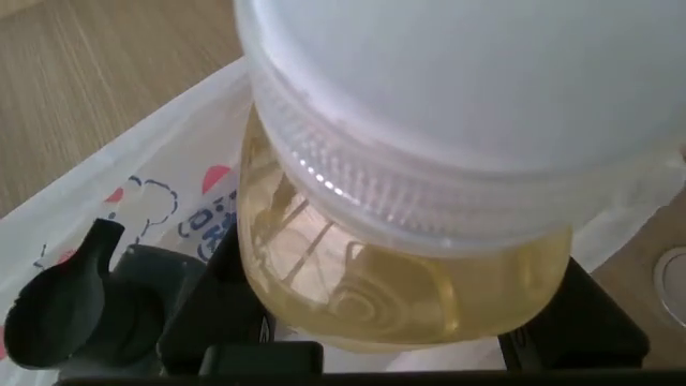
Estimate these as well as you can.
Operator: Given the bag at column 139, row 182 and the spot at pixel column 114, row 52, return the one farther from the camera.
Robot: Farther: the spot at pixel column 114, row 52
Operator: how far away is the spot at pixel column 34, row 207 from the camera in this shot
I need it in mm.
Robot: I'd say 164 millimeters.
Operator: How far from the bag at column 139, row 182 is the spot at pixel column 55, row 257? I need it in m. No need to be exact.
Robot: That's roughly 0.05 meters.
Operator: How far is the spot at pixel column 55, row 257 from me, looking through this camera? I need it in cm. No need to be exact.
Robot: It's about 17 centimeters away.
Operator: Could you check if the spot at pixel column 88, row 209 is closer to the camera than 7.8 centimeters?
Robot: no
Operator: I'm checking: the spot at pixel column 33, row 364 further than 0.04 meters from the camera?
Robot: yes
